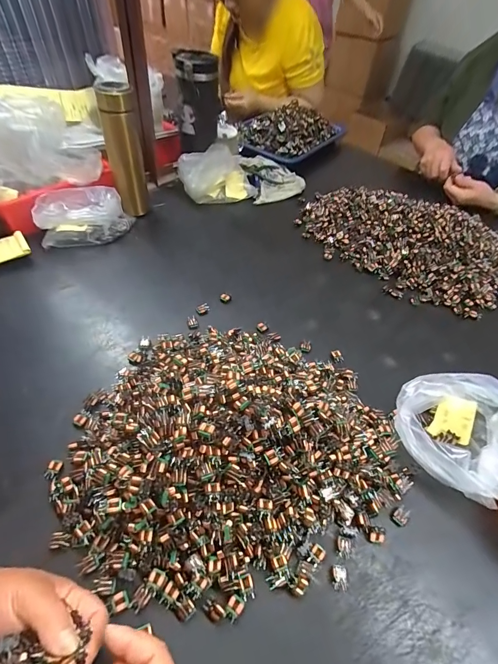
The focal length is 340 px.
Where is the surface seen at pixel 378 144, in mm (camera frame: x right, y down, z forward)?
(740, -1067, 1936)

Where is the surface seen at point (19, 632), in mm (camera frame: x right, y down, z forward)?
(-165, 217, 245)

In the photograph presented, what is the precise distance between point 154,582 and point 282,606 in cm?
12.5

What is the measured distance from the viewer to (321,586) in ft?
1.106

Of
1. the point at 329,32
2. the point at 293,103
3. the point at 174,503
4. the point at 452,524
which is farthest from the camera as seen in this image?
the point at 329,32

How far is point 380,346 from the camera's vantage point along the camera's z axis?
547mm

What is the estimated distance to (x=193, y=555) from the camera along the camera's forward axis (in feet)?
1.070

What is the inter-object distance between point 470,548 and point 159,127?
959 mm

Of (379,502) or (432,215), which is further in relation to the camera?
(432,215)

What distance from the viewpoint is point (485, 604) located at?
0.343 meters

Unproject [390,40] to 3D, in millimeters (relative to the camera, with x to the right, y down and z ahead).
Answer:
(825, -1699, 1976)

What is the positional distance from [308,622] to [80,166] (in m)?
0.774

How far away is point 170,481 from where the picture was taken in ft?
1.083

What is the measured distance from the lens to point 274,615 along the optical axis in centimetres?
32.2

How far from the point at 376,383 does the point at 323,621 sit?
0.296m

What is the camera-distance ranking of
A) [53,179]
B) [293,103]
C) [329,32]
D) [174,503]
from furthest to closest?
[329,32] > [293,103] > [53,179] > [174,503]

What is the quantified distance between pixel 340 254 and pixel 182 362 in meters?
0.432

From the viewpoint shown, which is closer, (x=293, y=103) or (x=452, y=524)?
(x=452, y=524)

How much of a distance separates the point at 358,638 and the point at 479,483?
0.197m

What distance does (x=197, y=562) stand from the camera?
0.322 meters

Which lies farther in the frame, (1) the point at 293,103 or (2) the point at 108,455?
(1) the point at 293,103

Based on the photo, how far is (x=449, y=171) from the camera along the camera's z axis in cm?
79.9

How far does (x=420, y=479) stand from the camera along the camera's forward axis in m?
0.412
